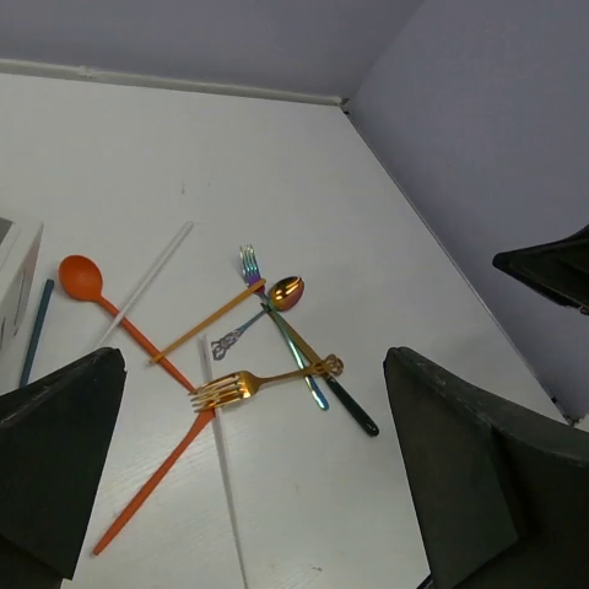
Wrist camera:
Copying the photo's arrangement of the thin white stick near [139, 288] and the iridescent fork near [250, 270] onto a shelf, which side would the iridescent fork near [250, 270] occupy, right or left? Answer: right
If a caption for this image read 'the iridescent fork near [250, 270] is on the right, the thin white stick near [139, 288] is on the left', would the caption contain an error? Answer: no
